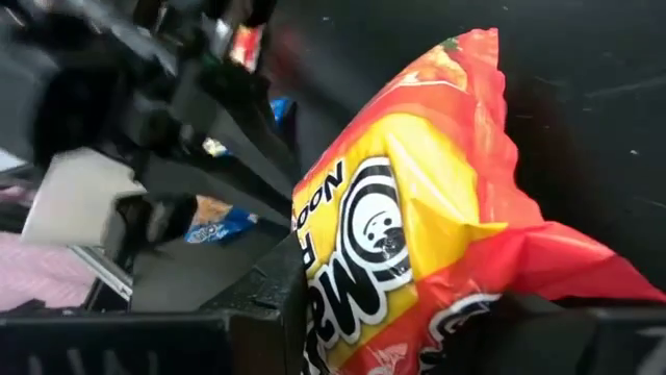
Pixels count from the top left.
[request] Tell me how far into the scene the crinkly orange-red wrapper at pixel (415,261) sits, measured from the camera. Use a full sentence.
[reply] The camera is separated from the crinkly orange-red wrapper at pixel (415,261) by 62 millimeters.
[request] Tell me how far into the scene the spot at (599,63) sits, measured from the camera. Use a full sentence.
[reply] The camera is separated from the spot at (599,63) by 127 millimeters.
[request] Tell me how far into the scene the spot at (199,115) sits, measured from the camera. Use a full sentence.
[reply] The camera is separated from the spot at (199,115) by 170 millimeters.
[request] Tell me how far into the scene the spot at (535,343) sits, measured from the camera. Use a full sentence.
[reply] The camera is separated from the spot at (535,343) by 45 millimeters.
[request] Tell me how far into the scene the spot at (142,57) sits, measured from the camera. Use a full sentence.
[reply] The camera is separated from the spot at (142,57) by 158 millimeters.
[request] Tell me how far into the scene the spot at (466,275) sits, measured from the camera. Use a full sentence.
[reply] The camera is separated from the spot at (466,275) by 59 millimeters.
